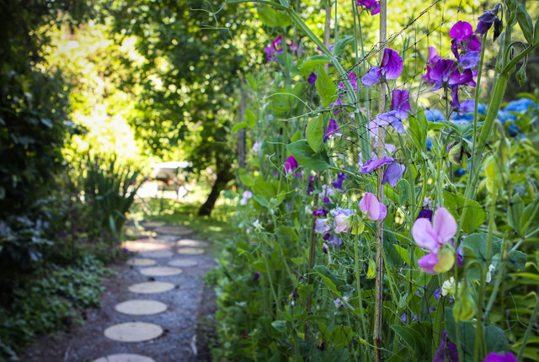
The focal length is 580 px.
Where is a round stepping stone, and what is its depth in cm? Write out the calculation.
Location: (133, 332)
Endpoints: (104, 332), (162, 331)
Apparent size = √((162 − 104)² + (332 − 331)²) = 58 px
Physical size ≈ 34.0 cm
Depth = focal length × physical size / apparent size = 580 × 34.0 / 58 = 340.0 cm
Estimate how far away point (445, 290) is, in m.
1.43
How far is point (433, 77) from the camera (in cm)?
154.6
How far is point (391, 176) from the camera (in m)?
1.51
